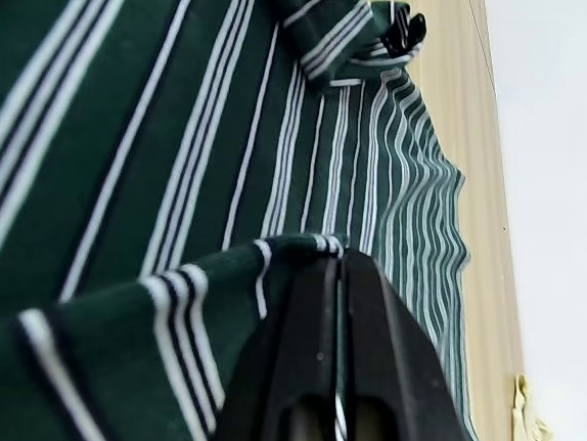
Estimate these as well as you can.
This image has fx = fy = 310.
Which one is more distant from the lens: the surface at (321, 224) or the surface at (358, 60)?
surface at (358, 60)
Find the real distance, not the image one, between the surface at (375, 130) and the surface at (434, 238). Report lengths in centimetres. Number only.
13.1
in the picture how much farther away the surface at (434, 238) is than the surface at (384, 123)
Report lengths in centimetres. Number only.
5.8
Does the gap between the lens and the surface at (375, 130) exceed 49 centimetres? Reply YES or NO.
NO.
